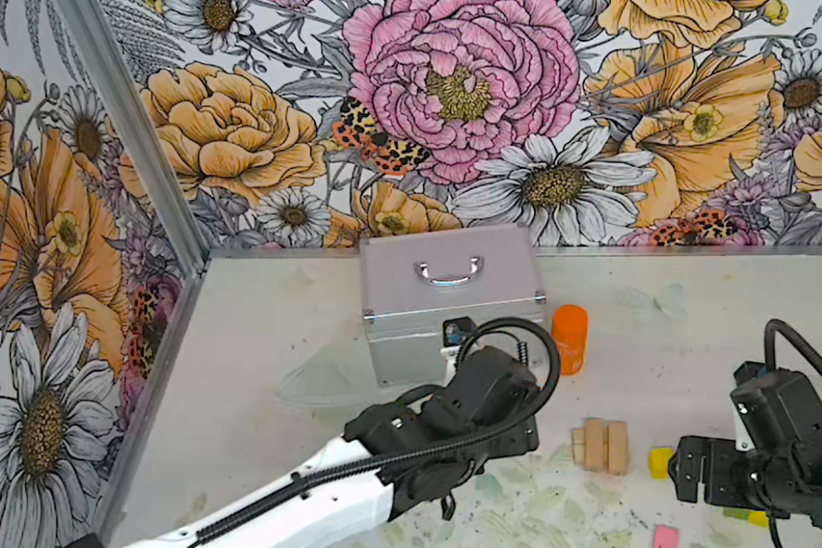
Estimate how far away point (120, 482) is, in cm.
101.1
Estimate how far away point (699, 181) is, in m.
1.17
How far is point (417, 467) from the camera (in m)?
0.53
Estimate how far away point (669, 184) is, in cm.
116.6
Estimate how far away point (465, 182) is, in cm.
116.3
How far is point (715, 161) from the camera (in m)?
1.13
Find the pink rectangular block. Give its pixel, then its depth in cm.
(664, 544), 90.7 cm
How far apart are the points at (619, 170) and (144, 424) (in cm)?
84.4
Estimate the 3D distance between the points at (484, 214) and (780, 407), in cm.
72.6
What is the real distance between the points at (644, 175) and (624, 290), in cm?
19.4
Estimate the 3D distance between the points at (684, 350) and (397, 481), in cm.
68.8
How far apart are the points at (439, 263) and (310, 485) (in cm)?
53.7
